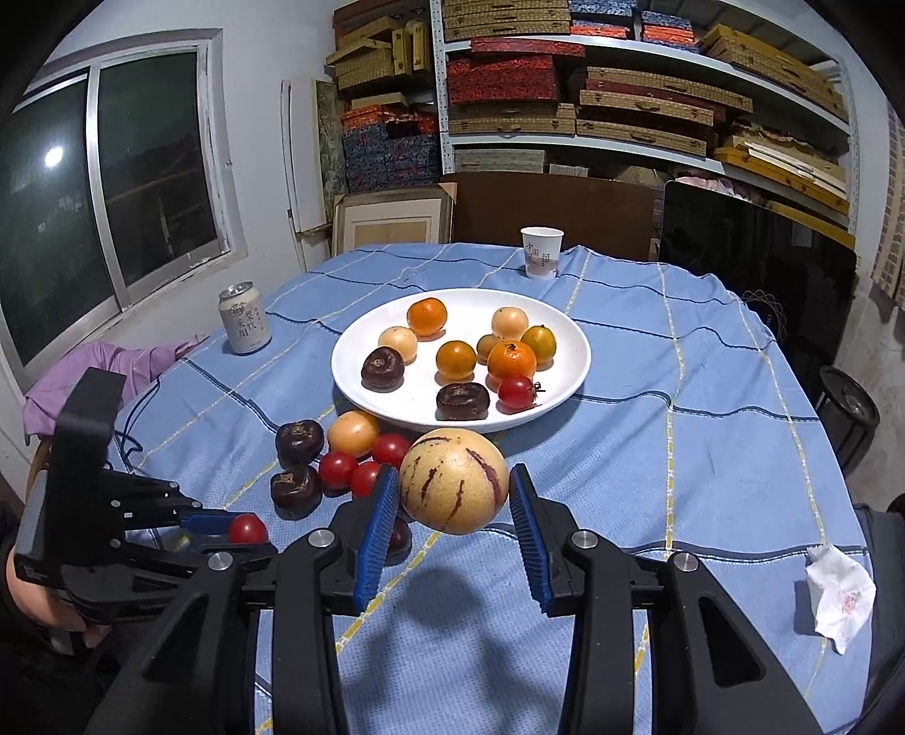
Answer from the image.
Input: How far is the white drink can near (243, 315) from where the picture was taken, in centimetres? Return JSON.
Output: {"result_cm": 39.8}
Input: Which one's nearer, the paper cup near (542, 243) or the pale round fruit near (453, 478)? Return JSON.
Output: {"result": "pale round fruit"}
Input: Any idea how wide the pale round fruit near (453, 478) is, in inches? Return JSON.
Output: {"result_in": 1.5}
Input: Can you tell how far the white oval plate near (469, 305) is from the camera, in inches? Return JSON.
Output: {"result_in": 17.2}
